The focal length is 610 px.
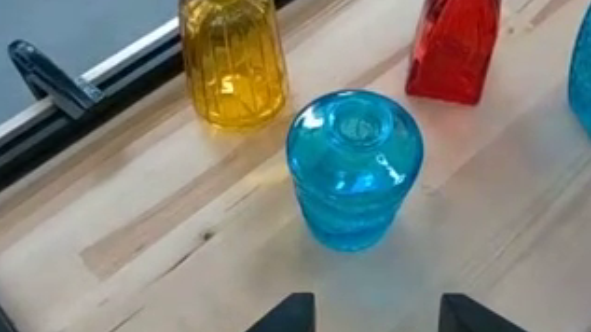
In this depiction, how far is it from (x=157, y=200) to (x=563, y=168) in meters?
0.26

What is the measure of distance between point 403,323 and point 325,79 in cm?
18.1

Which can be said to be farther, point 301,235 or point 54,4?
point 54,4

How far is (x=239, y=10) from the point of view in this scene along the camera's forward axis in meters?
0.34

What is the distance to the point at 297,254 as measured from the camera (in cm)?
36.1

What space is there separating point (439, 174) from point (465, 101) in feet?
0.20

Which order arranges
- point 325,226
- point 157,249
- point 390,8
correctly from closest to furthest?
point 325,226 → point 157,249 → point 390,8

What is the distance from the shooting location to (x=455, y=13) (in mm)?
362

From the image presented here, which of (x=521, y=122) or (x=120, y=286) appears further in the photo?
(x=521, y=122)

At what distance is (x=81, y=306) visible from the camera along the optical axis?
34.8 cm

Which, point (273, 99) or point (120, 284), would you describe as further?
point (273, 99)

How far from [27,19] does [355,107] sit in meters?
1.58

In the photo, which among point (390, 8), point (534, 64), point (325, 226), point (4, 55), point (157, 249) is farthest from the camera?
point (4, 55)

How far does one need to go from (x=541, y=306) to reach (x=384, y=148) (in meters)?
0.14

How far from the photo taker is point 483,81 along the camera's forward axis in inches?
15.84

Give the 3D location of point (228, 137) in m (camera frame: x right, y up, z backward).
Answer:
(-0.044, 0.018, -0.406)

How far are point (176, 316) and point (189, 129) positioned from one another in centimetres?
12.8

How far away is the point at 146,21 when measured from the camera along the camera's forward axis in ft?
5.37

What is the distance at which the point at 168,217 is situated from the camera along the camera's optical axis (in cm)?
37.7

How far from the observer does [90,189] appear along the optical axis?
0.39 meters

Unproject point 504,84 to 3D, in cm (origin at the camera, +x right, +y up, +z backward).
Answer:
(14.7, 5.7, -42.3)

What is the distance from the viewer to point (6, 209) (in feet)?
1.25

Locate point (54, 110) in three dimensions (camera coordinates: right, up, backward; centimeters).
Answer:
(-15.3, 3.4, -39.8)
